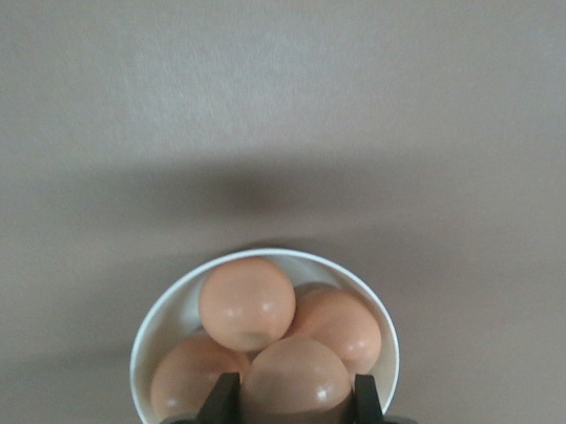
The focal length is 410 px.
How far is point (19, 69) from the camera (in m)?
0.174
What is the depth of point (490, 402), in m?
0.261
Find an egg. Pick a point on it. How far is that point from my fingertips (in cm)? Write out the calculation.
Where the fingertips would meet: pixel (299, 398), depth ≈ 16.4 cm
Egg: pixel (247, 295), depth ≈ 16.5 cm
Forward = object depth - fingertip depth = 16.5 - 16.4 = 0.1 cm
Right of the fingertips ≈ -2.1 cm
Down from the fingertips ≈ -4.2 cm
Straight-line distance = sqrt(forward^2 + right^2 + down^2) = sqrt(0.1^2 + (-2.1)^2 + (-4.2)^2) = 4.7 cm
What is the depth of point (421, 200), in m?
0.218
